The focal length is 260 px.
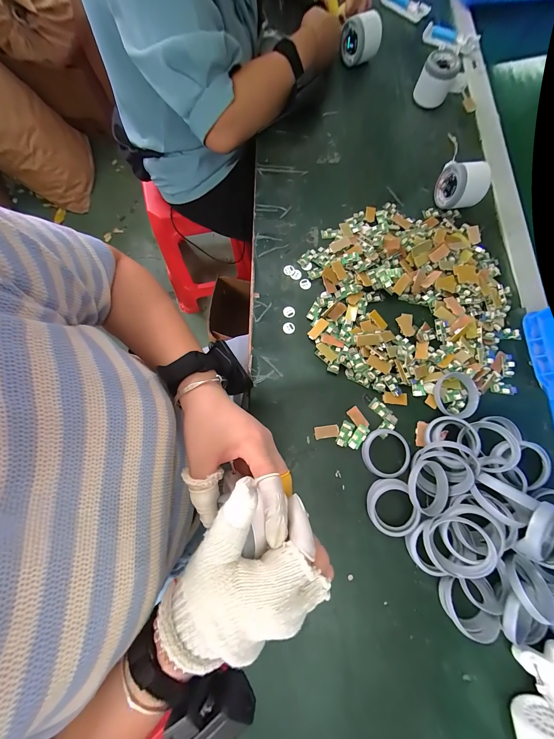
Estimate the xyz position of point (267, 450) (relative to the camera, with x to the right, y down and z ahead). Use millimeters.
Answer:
(-8, 72, 232)

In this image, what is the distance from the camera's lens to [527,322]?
1.267 feet

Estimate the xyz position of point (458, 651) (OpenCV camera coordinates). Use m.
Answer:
(0.201, 0.312, 0.288)

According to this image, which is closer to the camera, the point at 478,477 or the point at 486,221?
the point at 478,477

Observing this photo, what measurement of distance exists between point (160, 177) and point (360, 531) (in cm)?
83.7

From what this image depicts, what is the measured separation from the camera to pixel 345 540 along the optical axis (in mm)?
313

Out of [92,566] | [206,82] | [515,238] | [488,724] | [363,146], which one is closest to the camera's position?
[92,566]

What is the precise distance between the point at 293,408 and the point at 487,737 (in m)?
0.39

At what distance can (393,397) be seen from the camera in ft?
1.12

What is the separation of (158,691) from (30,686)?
9.5cm

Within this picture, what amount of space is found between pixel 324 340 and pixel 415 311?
156mm

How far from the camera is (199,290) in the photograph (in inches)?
42.42

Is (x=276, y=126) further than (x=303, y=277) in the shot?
Yes

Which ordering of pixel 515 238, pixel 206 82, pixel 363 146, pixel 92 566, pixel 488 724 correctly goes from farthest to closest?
1. pixel 363 146
2. pixel 515 238
3. pixel 206 82
4. pixel 488 724
5. pixel 92 566

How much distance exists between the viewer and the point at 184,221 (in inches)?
30.76

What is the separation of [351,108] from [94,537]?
786 mm

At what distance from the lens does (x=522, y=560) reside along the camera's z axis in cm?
30.8

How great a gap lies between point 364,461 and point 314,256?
30.7 centimetres

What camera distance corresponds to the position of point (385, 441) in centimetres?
34.0

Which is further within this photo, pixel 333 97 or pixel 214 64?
pixel 333 97

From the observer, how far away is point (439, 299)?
1.272 ft

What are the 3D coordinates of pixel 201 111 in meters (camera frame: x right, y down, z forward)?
(-0.128, -0.439, 0.447)

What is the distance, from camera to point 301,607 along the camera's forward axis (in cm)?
18.4
